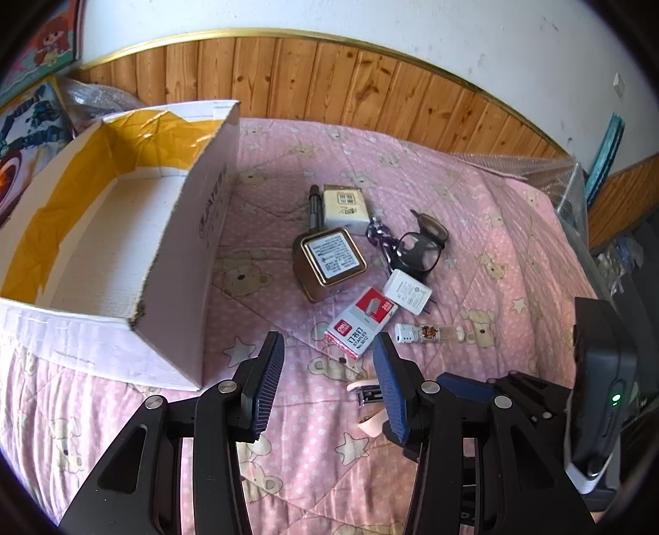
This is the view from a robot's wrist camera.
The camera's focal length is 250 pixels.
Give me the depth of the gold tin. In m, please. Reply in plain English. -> In camera coordinates, the gold tin has a depth of 0.212 m.
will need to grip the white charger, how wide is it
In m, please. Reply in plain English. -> The estimated width of the white charger is 0.032 m.
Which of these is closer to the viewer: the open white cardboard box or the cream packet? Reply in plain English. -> From the camera's viewpoint, the closer of the open white cardboard box and the cream packet is the open white cardboard box.
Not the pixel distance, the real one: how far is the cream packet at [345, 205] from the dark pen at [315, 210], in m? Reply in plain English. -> Going straight from the cream packet to the dark pen covers 0.039 m.
